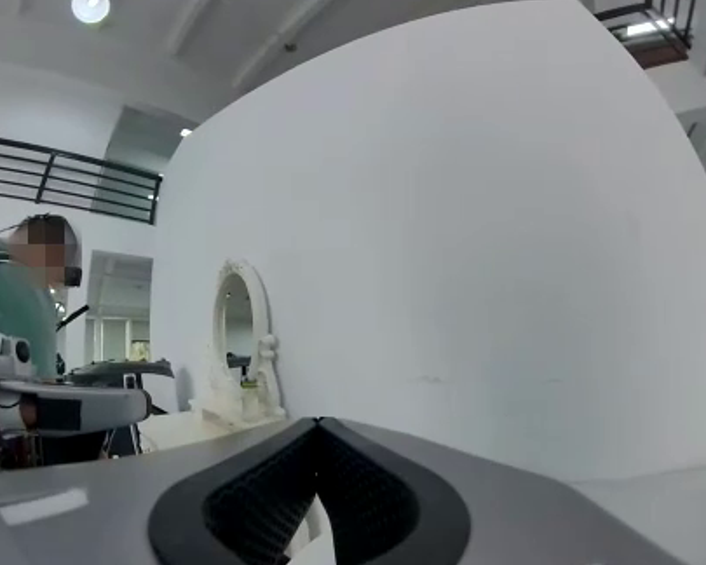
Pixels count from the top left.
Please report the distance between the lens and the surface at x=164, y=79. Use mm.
That's 3244 millimeters.
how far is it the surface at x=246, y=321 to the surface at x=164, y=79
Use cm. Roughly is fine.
That's roughly 500 centimeters.
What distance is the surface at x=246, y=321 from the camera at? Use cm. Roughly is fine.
125 centimeters, roughly.
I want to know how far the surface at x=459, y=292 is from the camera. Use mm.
641 millimeters.
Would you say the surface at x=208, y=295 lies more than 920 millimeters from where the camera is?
Yes.
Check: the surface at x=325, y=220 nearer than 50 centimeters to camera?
No.
